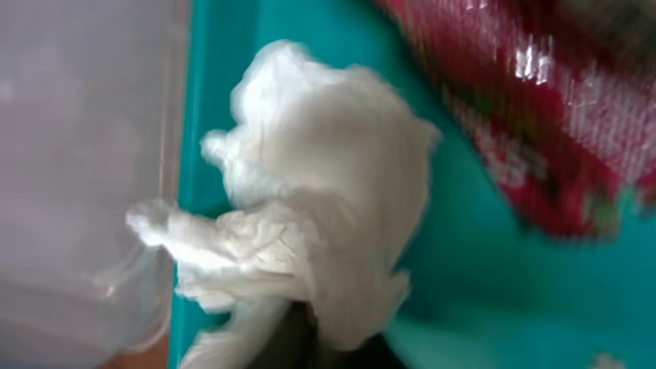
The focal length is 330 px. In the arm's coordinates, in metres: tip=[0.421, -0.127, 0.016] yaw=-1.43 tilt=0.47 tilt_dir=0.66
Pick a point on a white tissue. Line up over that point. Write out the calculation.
White tissue: at (320, 158)
Where the gripper would land: (325, 303)
Offset right in the image ≈ 0.000 m
Offset up in the image ≈ 0.040 m
Image right, in the arm's axes = (cos(yaw), sin(yaw)) = (cos(-1.43), sin(-1.43)) = (0.140, -0.990)
Image up, in the arm's axes = (-sin(yaw), cos(yaw)) = (0.990, 0.140)
Move = offset right × image right + offset up × image up = 0.000 × (0.140, -0.990) + 0.040 × (0.990, 0.140) = (0.040, 0.006) m
Target = tip + move = (0.421, -0.127) + (0.040, 0.006) = (0.461, -0.121) m
Distance to move = √(0.040² + 0.006²) = 0.040 m
Already lined up (within 0.02 m)? 0.040 ≥ 0.02, so no
